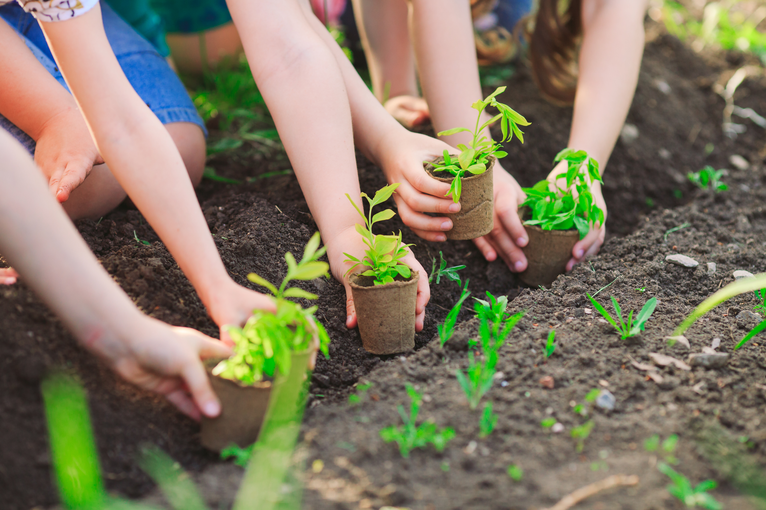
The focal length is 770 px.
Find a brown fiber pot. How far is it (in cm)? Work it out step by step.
Location: (385, 313)
Edge pixels: (372, 277), (394, 352)
Apparent span = sqrt((394 - 372)**2 + (352 - 277)**2) = 78 px
Physical span ~ 7.0 cm
Distance from the camera = focal length * physical span / apparent span = 770 * 7.0 / 78 = 69.1 cm
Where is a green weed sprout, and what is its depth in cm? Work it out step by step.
Location: (279, 326)
Edge pixels: (242, 381), (325, 248)
Apparent span = sqrt((325 - 242)**2 + (381 - 248)**2) = 157 px
Physical span ~ 11.3 cm
Distance from the camera = focal length * physical span / apparent span = 770 * 11.3 / 157 = 55.4 cm
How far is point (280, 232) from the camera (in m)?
0.810
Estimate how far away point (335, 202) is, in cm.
75.0
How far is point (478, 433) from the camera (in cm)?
56.8
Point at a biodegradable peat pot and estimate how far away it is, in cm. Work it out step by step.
Location: (240, 409)
Edge pixels: (203, 446), (309, 349)
Apparent span = sqrt((309 - 203)**2 + (446 - 349)**2) = 144 px
Physical span ~ 10.6 cm
Distance from the camera = focal length * physical span / apparent span = 770 * 10.6 / 144 = 56.7 cm
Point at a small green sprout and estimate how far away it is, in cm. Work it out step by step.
Location: (480, 144)
Edge pixels: (445, 195), (509, 106)
Apparent span = sqrt((509 - 445)**2 + (195 - 106)**2) = 110 px
Physical span ~ 10.2 cm
Distance from the camera = focal length * physical span / apparent span = 770 * 10.2 / 110 = 71.4 cm
